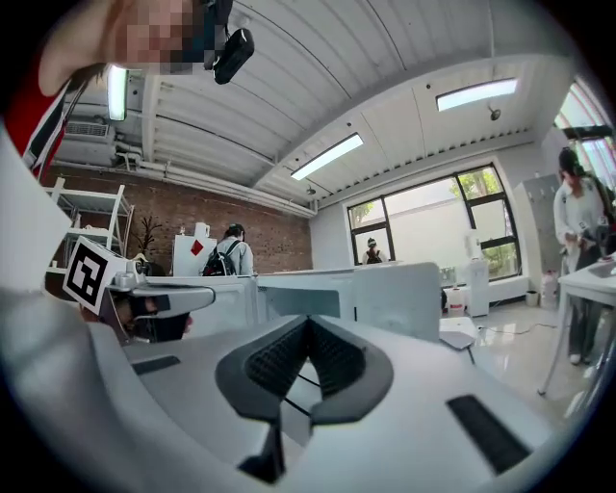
From the viewpoint of this photo, the surface at (382,171) is 2.52 m away.
From the viewpoint of this photo, the surface at (336,162) is 2.26 m away.
From the viewpoint of this photo, the surface at (368,176) is 2.69 m away.
